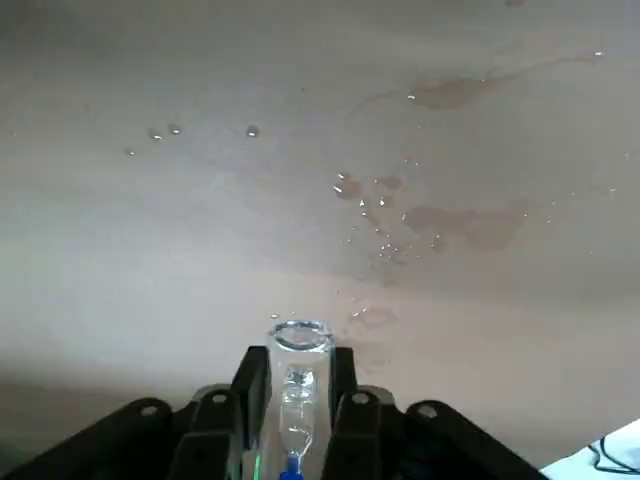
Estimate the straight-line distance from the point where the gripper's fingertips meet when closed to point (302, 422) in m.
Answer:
0.02

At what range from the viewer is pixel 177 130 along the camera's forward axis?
8.40 inches

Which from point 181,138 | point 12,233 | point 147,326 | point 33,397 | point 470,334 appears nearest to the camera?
point 181,138

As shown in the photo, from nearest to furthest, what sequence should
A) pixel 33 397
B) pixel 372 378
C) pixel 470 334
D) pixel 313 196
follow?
pixel 313 196 < pixel 470 334 < pixel 372 378 < pixel 33 397

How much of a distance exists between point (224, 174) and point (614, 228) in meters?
0.24

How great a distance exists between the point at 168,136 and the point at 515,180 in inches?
7.82

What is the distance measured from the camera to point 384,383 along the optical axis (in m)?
0.41

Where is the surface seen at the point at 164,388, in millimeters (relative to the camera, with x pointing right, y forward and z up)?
(-184, 451, -167)

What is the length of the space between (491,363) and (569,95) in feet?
0.85

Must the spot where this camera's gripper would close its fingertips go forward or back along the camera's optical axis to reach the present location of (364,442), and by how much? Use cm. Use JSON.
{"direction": "back", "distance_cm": 7.2}

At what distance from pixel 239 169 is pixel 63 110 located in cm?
9.8

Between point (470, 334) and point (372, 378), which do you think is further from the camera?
point (372, 378)

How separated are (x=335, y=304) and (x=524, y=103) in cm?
19.3

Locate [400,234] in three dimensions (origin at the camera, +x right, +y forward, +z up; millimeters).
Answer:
(52, 257, 7)

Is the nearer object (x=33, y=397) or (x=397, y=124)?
(x=397, y=124)

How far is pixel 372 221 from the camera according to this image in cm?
25.1

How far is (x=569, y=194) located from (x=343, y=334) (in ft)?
0.67

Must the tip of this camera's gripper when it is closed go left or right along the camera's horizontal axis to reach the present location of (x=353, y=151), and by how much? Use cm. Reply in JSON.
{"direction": "right", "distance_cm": 2.6}

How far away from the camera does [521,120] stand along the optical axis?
197mm

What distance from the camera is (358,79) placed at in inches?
7.38

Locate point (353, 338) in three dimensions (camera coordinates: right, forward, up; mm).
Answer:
(29, 349, -84)

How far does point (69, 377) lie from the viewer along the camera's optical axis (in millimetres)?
448

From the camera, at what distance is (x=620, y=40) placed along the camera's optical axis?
0.553 ft

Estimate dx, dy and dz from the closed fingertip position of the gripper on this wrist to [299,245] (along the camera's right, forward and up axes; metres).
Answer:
(-0.007, 0.114, 0.051)

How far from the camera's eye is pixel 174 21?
0.572ft

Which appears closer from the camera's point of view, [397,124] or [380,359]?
[397,124]

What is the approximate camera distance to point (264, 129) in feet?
0.69
